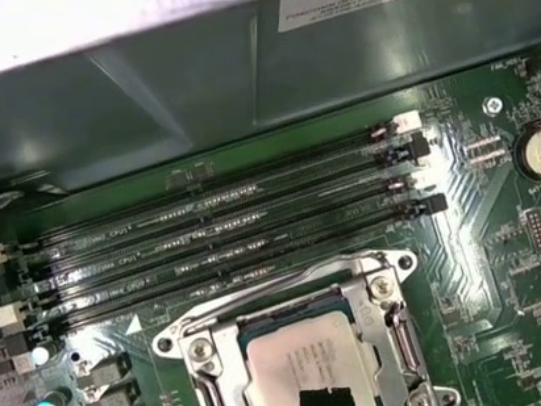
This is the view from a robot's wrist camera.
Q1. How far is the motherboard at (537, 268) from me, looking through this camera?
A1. ~19.8 cm

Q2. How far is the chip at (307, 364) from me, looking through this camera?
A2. ~18.6 cm

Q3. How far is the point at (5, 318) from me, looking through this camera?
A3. ~17.3 cm

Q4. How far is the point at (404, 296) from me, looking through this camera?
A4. ~19.6 cm

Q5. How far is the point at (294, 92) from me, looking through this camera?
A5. ~15.3 cm

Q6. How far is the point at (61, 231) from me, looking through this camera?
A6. ~19.0 cm

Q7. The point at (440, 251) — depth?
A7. ~19.7 cm

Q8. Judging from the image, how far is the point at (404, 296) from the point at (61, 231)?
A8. ~12.8 cm

